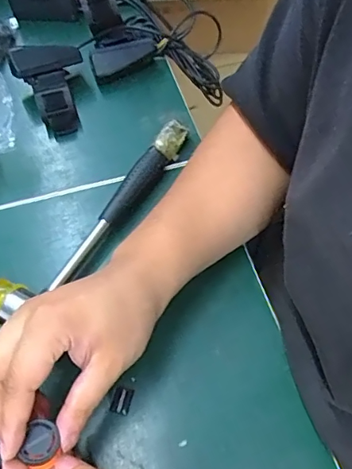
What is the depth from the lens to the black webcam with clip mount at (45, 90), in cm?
48.9
